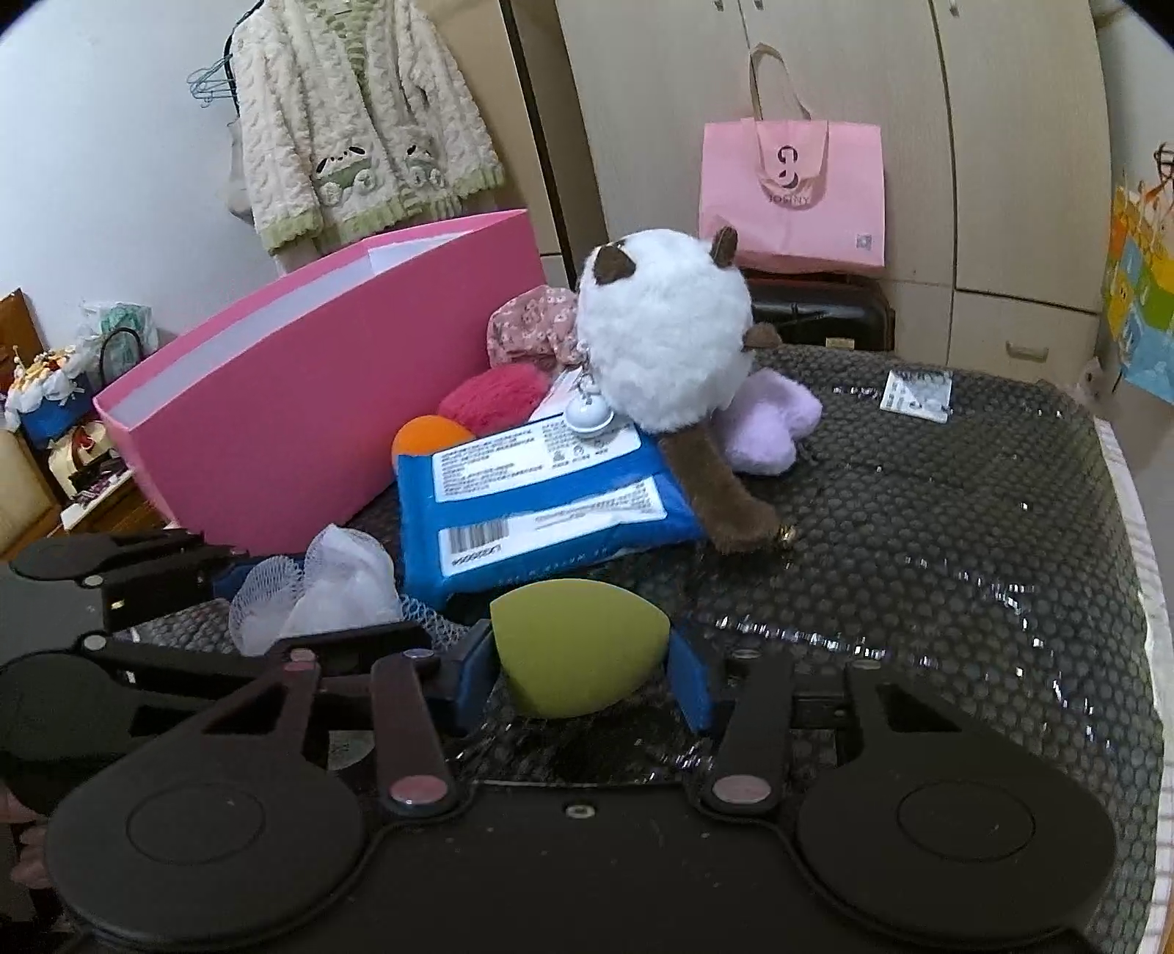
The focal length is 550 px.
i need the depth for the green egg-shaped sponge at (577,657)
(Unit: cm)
about 12.8 centimetres
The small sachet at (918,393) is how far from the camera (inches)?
about 10.2 inches
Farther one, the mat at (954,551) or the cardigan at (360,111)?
the cardigan
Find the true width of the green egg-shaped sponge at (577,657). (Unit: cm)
about 4.3 centimetres
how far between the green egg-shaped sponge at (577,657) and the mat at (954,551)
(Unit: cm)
about 15.4 centimetres
